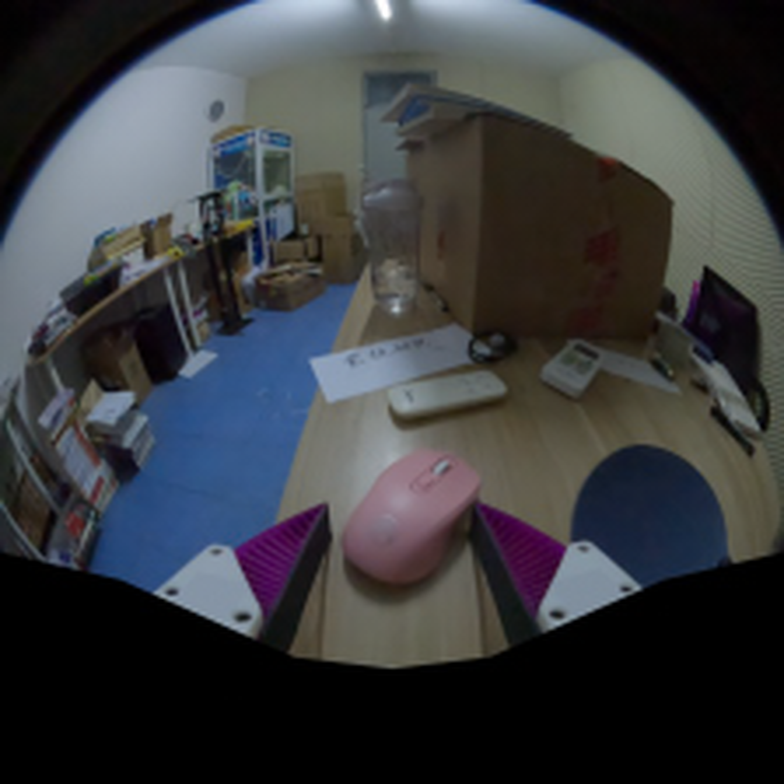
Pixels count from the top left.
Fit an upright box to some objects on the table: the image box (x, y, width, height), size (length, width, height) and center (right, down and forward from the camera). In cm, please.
pink computer mouse: [343, 448, 137, 136], [8.3, 5.3, 5.0], [1.2, 8.2, 17.3] cm

